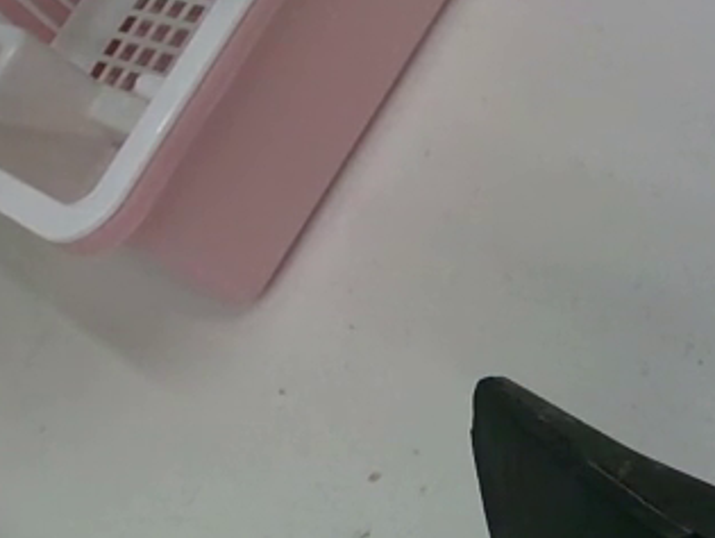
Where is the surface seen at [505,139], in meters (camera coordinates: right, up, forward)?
(0.073, 0.065, 0.465)

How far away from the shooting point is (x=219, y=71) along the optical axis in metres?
0.370

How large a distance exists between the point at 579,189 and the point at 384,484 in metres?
0.164

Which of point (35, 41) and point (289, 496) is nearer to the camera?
point (289, 496)

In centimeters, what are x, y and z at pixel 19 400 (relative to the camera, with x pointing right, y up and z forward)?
(-21.0, -8.2, 53.5)

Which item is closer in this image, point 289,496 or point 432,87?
point 289,496

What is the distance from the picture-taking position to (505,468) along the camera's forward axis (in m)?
0.134

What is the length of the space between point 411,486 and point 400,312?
0.088 metres

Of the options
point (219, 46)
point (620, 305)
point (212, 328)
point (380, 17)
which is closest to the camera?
point (219, 46)

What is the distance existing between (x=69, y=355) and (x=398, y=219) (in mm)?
220

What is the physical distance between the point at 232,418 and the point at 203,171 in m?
0.137

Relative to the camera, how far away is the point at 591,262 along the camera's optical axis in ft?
1.369

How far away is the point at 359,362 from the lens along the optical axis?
17.47 inches

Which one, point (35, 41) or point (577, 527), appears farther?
point (35, 41)

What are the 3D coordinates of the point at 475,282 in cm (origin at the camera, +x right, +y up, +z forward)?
(5.5, -0.7, 43.7)

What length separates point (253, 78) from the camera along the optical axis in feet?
1.307

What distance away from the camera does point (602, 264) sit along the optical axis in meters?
0.415

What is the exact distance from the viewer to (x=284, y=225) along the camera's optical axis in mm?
469

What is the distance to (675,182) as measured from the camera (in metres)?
0.417

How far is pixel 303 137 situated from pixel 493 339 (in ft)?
0.443

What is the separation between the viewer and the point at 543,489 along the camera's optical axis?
4.60 inches

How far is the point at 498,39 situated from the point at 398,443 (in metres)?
0.224

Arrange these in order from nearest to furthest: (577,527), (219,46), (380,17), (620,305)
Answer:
(577,527) → (219,46) → (620,305) → (380,17)
